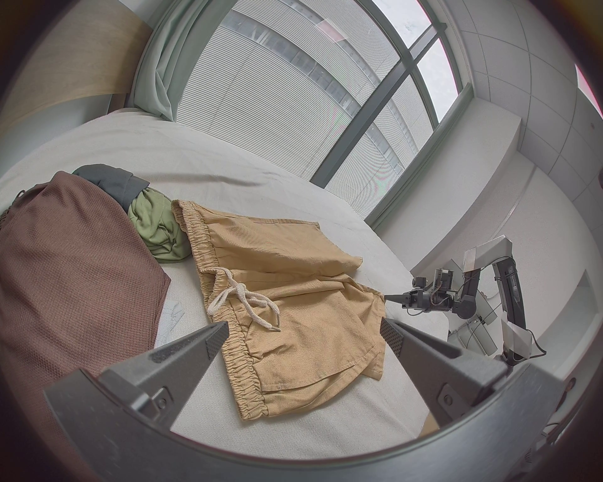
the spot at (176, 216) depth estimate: 21.2 cm
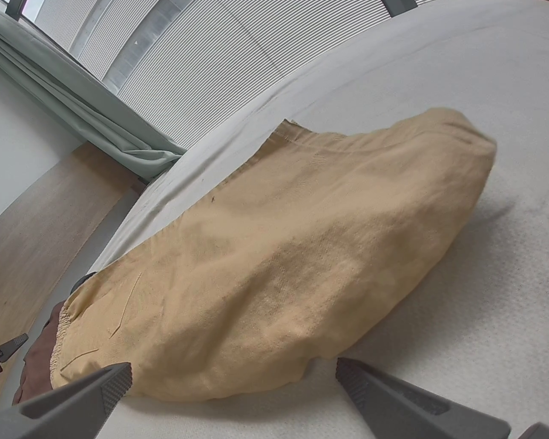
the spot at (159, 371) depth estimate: 8.9 cm
